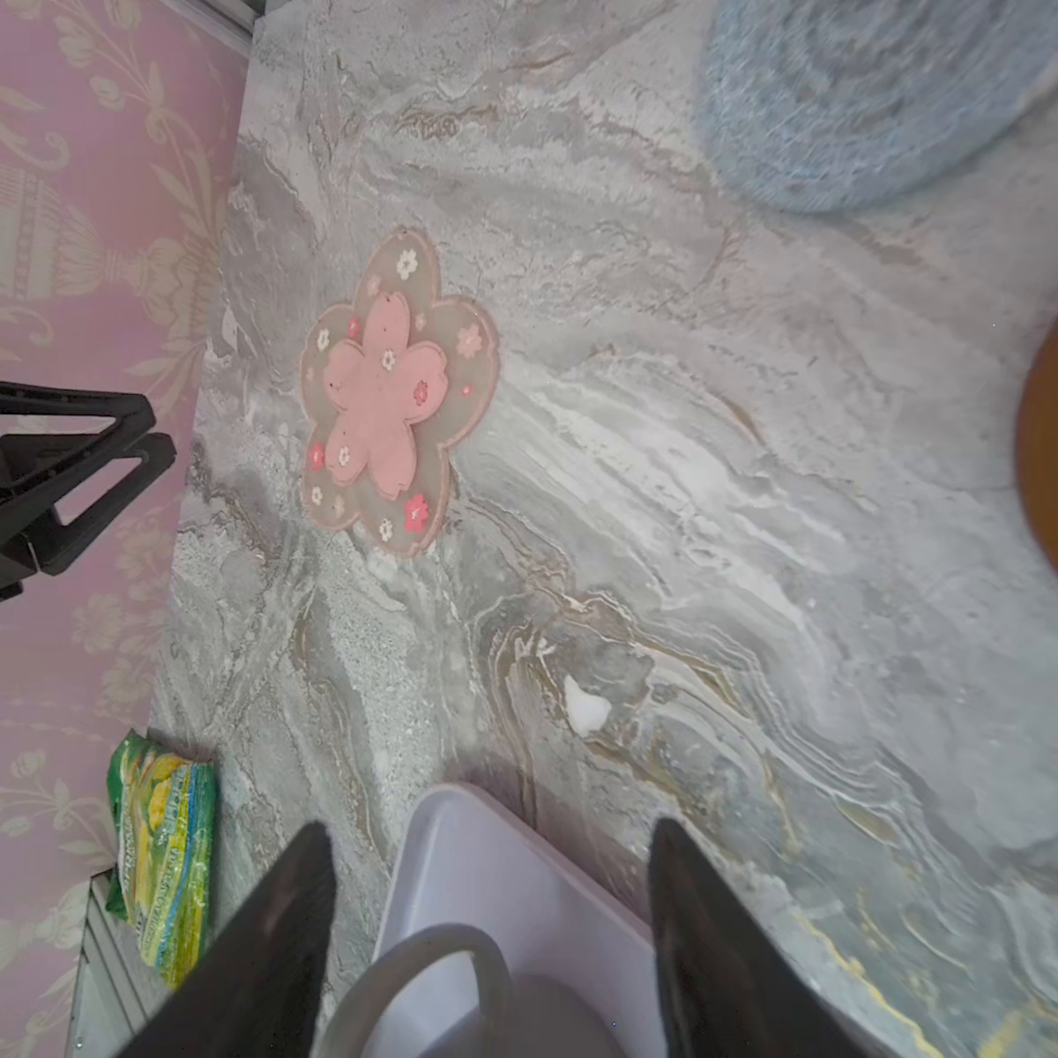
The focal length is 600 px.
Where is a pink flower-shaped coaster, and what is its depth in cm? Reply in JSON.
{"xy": [401, 350], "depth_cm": 30.2}
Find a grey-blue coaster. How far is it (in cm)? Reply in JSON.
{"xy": [853, 93], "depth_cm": 17.1}
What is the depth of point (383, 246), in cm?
31.8
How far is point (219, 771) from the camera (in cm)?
41.3
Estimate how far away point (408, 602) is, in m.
0.294
